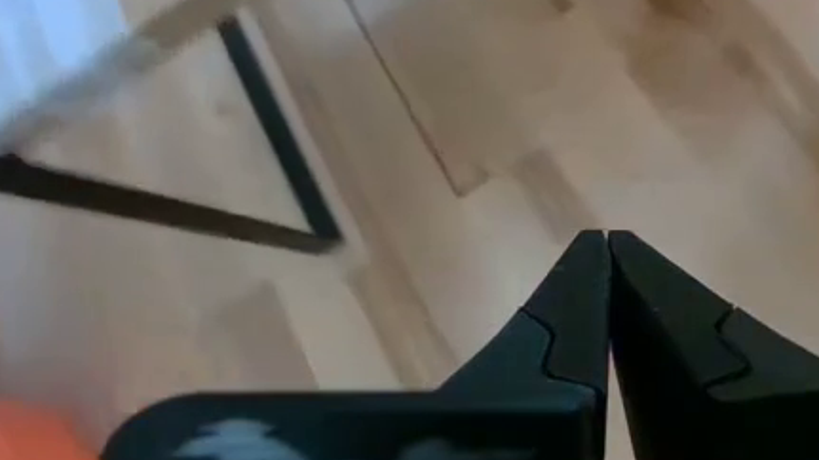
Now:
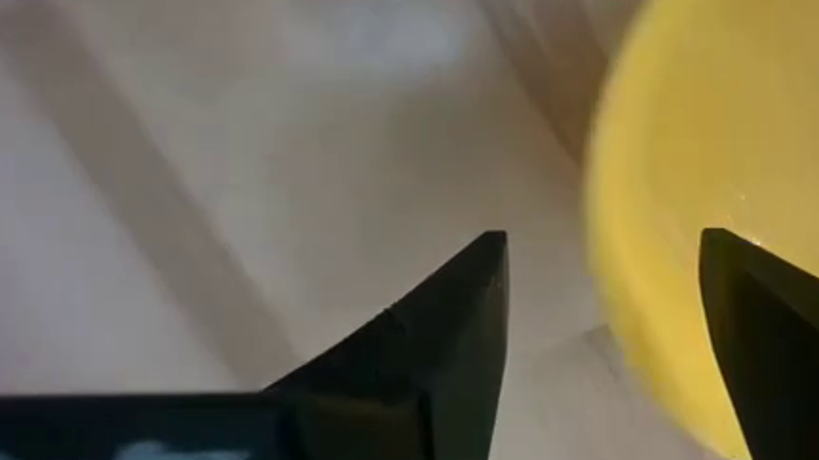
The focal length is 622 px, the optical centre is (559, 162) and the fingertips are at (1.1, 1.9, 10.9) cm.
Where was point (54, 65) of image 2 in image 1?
[547, 184]
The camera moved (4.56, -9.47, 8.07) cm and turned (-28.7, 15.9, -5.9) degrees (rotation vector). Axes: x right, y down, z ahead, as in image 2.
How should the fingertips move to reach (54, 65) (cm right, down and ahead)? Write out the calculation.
Same point in image 1: (547, 184)
Lens distortion: small
With the camera's turn undone = (547, 184) rotated by (28.7, -15.9, 5.9) degrees = (368, -172)
Shift in x = 368 − 54 = 314 px
Pixels from centre = 368 − 559 = -191 px
Depth = (focal length × move right − pixels from centre × move ahead) ÷ shift = (622 × 4.56 − (-191) × 8.07) ÷ 314 = (2836.32 − (-1541.37)) ÷ 314 = 4377.69 ÷ 314 = 13.9 cm
Right of the camera ≈ -11.5 cm
Down from the camera ≈ -2.2 cm
Offset = (right, down, depth) − fingertips = (-11.5, -2.2, 13.9) − (1.1, 1.9, 10.9) = (-12.6, -4.1, 3.0) cm
If I closed now, would that point be between the fingertips? no
